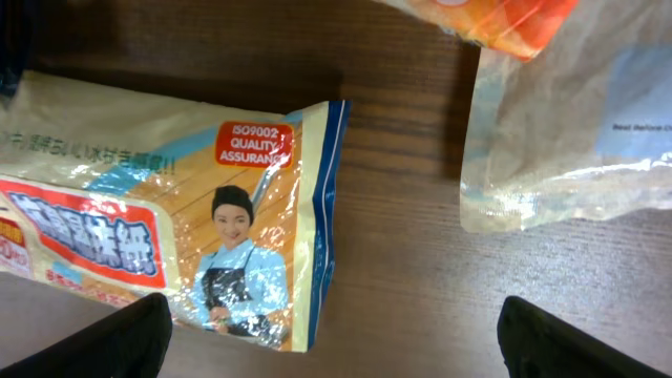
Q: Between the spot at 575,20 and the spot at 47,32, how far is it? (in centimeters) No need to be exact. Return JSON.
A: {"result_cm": 22}
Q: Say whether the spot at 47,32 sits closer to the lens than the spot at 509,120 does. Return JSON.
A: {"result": false}
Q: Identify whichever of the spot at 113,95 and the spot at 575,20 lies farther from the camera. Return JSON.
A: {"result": "spot at 113,95"}
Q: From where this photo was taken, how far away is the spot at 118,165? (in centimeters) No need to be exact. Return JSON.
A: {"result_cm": 14}
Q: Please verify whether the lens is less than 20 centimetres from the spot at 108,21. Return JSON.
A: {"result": true}
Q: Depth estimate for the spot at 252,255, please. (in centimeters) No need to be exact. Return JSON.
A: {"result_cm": 14}
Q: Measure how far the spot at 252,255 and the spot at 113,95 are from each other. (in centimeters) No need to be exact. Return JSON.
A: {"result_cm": 9}
